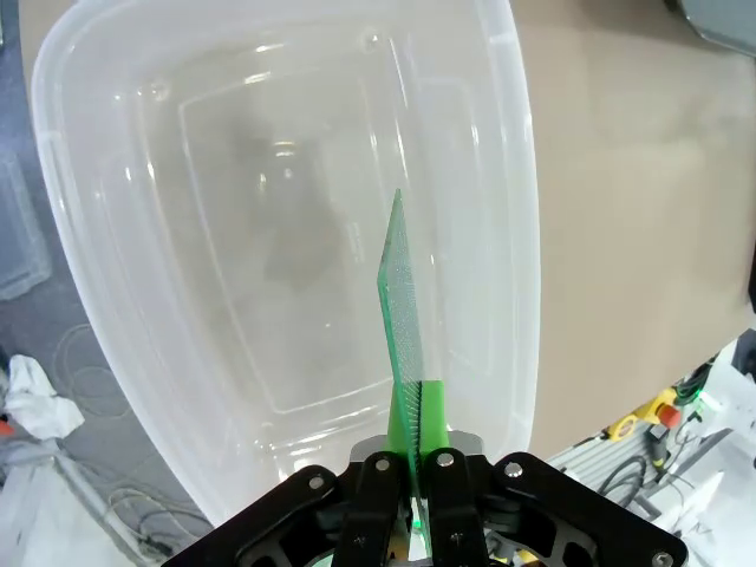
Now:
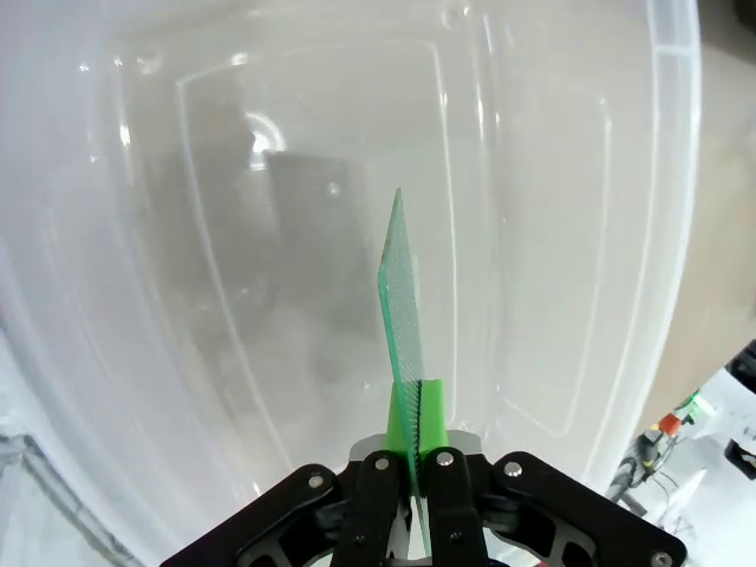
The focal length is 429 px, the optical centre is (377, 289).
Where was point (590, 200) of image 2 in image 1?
[473, 166]
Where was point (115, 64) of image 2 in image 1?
[137, 94]
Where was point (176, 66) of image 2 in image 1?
[179, 95]
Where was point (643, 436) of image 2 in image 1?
[648, 432]
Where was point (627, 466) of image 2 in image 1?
[636, 464]
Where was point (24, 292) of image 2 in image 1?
[73, 248]
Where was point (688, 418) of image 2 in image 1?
[695, 415]
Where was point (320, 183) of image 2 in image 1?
[279, 170]
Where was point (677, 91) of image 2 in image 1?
[506, 69]
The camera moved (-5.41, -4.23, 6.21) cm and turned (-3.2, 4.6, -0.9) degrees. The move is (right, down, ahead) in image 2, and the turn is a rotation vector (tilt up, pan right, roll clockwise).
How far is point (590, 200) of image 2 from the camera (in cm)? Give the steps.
Match in image 1: (473, 166)
Lens distortion: too large to triangulate
Estimated depth: about 16.5 cm
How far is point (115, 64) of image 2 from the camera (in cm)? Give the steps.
Match in image 1: (137, 94)
Lens distortion: too large to triangulate
Estimated depth: about 12.6 cm
